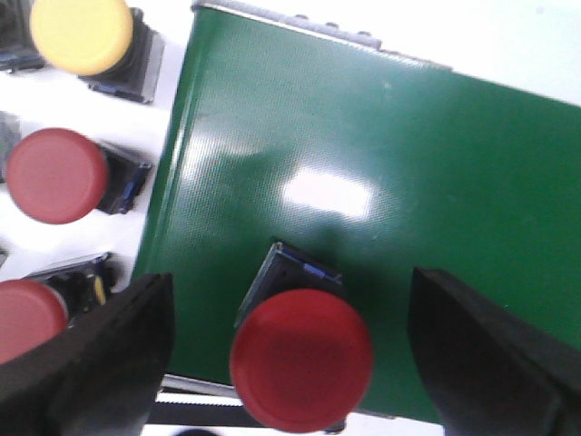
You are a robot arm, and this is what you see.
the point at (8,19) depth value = 20 centimetres.
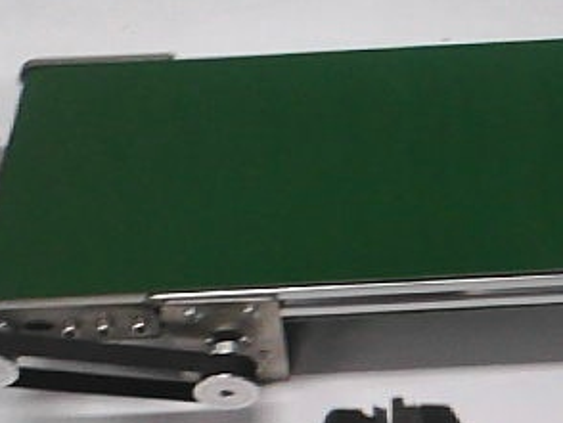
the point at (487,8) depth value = 61 centimetres.
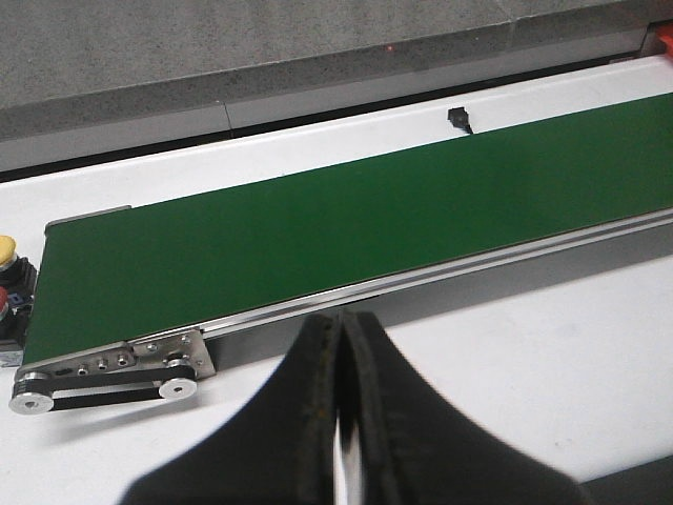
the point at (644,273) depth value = 48 centimetres.
